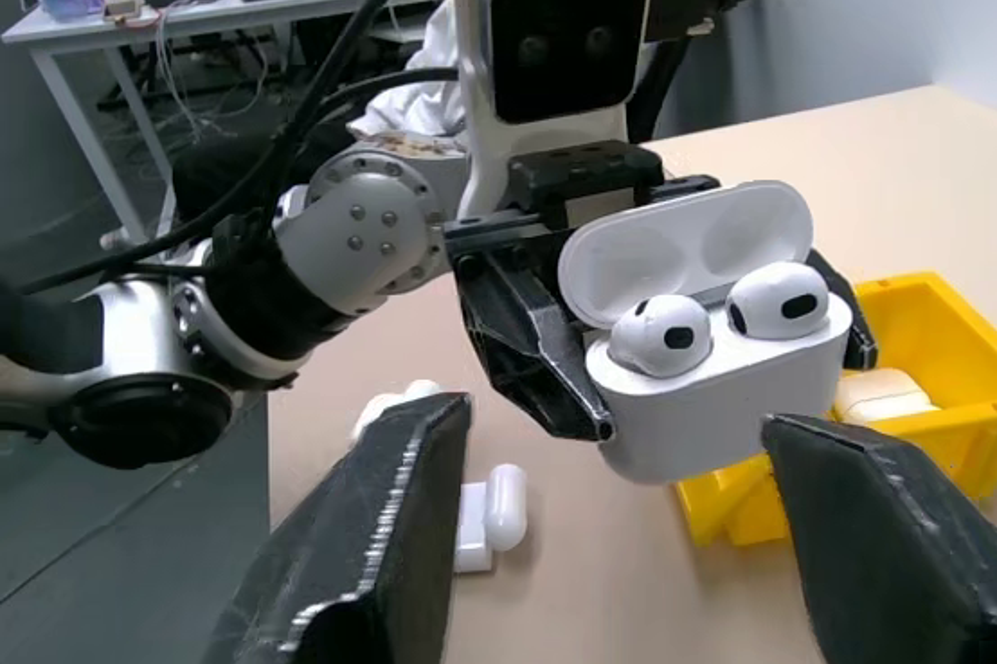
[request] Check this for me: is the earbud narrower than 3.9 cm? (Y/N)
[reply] Y
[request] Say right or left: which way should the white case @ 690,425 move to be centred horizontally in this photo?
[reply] left
